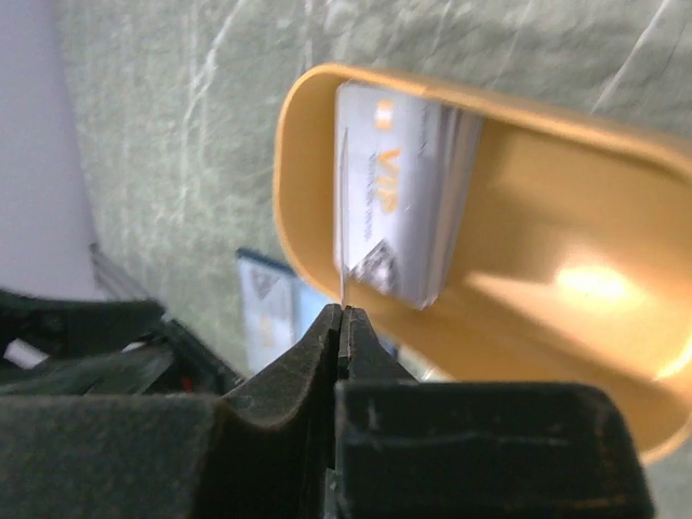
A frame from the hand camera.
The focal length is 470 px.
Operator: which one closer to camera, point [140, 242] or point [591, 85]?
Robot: point [591, 85]
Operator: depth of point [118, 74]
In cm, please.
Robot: 47.5
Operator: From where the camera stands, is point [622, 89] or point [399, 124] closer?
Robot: point [622, 89]
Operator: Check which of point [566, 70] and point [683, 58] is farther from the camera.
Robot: point [566, 70]
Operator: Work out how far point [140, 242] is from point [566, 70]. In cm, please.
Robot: 50.3
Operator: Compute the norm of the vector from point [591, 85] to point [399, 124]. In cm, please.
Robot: 6.9
